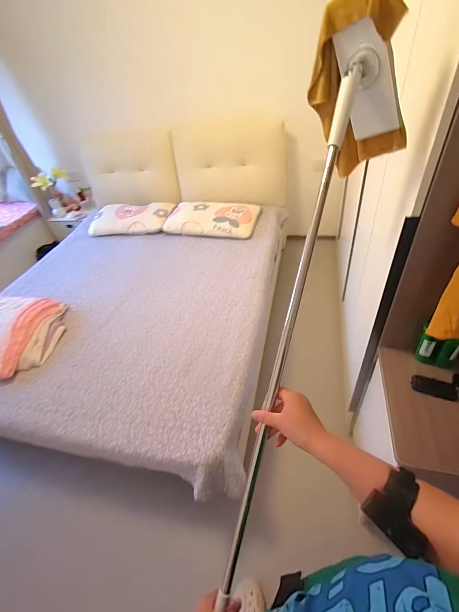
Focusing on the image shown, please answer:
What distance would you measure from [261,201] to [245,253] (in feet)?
2.60

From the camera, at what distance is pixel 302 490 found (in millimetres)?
1291

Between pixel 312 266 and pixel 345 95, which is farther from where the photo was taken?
pixel 312 266

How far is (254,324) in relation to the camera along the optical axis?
1474 millimetres

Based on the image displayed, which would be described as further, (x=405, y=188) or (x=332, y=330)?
(x=332, y=330)

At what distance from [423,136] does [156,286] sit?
4.933 feet

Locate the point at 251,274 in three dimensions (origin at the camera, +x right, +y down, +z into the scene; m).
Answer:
(0.136, -0.200, 1.768)

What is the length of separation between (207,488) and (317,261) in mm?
2092

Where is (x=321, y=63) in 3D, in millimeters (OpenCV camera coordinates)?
(193, -511, 569)

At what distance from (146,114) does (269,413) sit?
2.42m

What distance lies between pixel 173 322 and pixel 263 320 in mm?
494

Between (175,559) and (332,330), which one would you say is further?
(332,330)

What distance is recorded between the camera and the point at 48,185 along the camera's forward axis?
7.735 feet

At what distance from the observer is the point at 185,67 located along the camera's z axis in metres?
1.98

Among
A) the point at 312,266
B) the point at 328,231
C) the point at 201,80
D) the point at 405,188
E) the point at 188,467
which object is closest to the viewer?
the point at 405,188

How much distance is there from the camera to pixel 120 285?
1.83 metres

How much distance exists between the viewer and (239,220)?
2070 mm

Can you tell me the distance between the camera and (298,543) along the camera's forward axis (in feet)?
3.96

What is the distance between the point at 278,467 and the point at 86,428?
2.767 feet

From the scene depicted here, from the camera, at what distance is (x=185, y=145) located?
2198 mm

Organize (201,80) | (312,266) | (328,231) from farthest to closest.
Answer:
(312,266) → (328,231) → (201,80)

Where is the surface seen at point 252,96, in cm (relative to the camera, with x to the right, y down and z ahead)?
(16.7, -153.0, 199.7)

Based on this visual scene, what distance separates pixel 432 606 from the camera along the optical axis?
229mm
